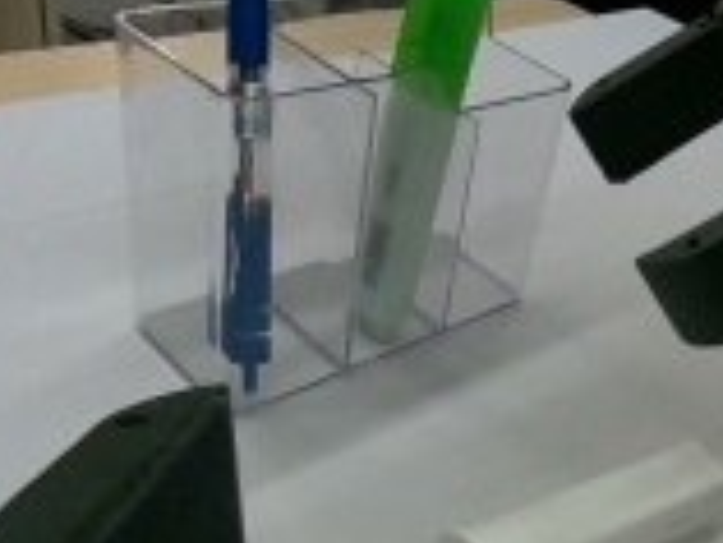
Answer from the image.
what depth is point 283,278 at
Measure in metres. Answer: 0.288
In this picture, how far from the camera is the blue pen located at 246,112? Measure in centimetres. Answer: 25.3
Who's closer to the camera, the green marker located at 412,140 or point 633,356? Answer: green marker located at 412,140
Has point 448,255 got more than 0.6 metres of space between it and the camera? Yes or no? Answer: No
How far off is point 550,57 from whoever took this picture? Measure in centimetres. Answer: 59.4
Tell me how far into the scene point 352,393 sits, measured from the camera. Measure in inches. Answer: 12.6
